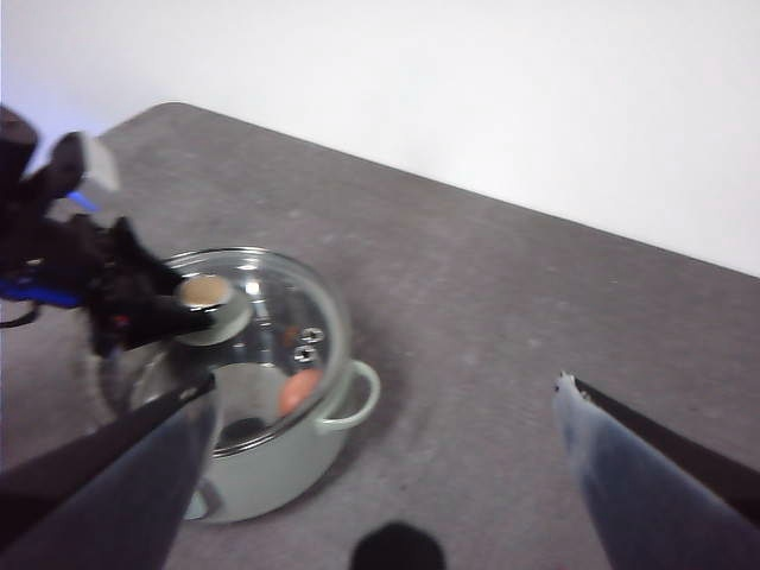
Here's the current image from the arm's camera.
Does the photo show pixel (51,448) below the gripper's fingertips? Yes.
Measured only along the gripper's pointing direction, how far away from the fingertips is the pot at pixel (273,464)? 9.4 in in the pointing direction.
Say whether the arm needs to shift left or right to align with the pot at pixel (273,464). left
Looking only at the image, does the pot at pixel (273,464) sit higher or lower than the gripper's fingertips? In the image, the pot at pixel (273,464) appears lower than the gripper's fingertips.
